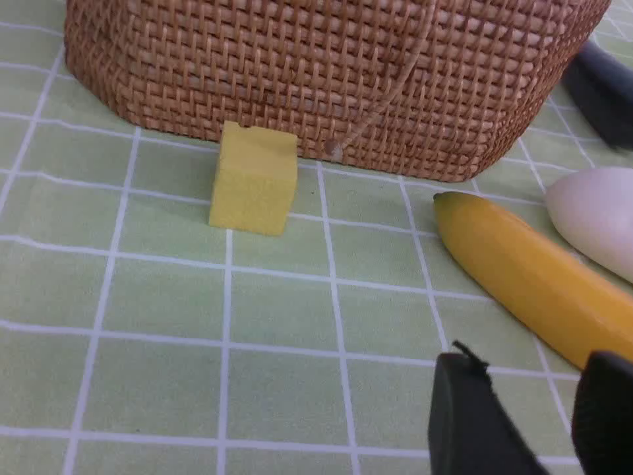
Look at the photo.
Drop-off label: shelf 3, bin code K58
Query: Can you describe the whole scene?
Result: A brown woven basket stands at the top of a pale green surface patterned with light grid lines. In front of it is a small yellow block, and to the right are a long yellow-orange object like a banana, a rounded pale pinkish object and something dark. Dark gripper fingers reach in from the bottom right.
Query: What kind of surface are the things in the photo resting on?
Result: They are resting on a pale green surface with a grid of light lines, like a checked cloth.
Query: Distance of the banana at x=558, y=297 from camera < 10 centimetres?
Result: no
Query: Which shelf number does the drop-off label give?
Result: The drop-off label gives shelf 3.
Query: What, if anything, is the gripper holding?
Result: Nothing that can be seen.
